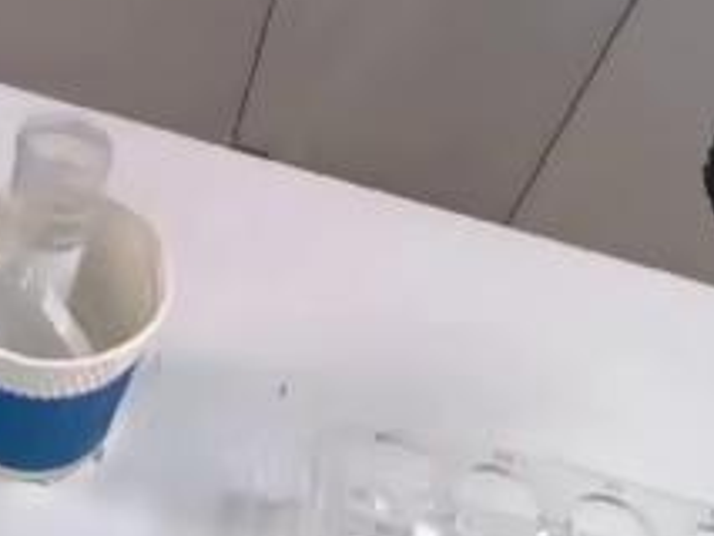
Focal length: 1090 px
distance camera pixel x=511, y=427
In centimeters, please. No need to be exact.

Its depth is about 46 cm.

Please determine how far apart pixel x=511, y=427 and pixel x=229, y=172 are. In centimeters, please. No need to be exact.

Somewhere around 17 cm.

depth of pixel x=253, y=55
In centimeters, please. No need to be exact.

Its depth is about 133 cm.

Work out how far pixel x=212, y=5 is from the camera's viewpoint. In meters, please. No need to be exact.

Depth: 1.26 m.

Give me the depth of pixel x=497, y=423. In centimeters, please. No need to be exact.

Looks like 46 cm.

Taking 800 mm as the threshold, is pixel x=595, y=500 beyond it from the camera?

no

